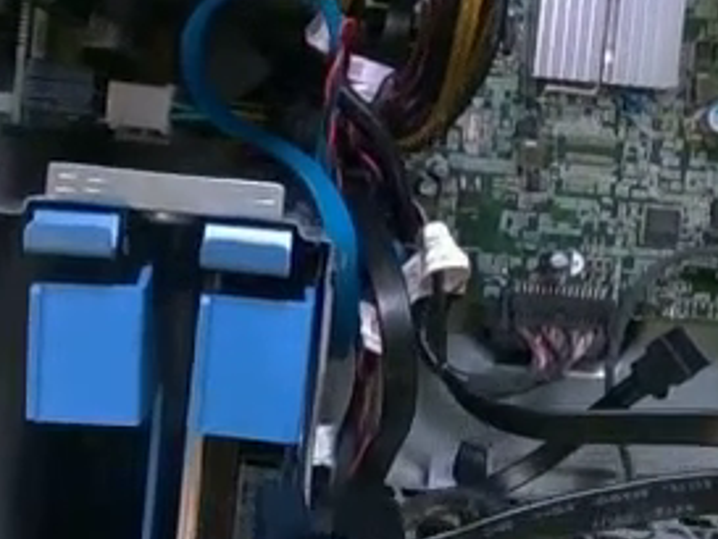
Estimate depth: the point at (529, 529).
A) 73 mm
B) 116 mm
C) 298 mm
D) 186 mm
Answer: D) 186 mm
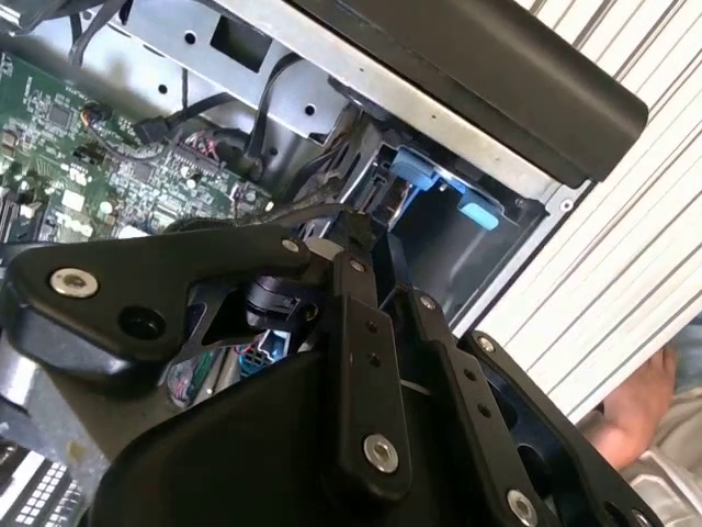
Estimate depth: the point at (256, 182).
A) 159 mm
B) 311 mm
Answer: B) 311 mm
